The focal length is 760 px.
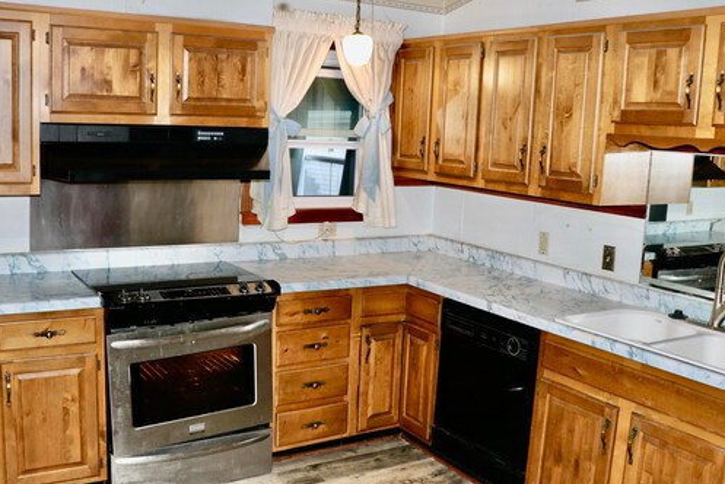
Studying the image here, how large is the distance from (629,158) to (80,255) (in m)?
2.66

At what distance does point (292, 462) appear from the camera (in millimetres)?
3928

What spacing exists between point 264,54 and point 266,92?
188mm

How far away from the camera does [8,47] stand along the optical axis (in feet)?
10.7

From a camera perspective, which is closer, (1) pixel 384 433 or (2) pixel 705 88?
(2) pixel 705 88

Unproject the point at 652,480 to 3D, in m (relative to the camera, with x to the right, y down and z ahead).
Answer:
(1.09, 0.90, 2.94)

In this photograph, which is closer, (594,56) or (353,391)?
(594,56)

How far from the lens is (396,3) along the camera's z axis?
14.9ft

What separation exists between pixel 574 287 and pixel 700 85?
128cm

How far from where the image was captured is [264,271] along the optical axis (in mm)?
4019

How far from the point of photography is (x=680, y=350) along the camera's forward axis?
10.1 ft

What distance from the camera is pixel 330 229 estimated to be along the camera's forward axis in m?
4.57

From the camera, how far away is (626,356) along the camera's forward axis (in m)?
2.96

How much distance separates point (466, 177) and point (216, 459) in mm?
1938

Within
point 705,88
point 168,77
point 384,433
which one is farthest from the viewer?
point 384,433

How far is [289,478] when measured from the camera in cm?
376

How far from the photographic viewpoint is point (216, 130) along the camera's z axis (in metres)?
3.71

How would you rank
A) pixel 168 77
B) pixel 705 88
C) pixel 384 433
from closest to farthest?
1. pixel 705 88
2. pixel 168 77
3. pixel 384 433

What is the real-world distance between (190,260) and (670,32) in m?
2.56

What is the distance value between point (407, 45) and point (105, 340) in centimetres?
241

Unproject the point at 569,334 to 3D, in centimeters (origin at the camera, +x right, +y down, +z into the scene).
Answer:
(85, 38, 319)

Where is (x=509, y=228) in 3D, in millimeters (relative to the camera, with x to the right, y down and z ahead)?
(829, -78, 4354)
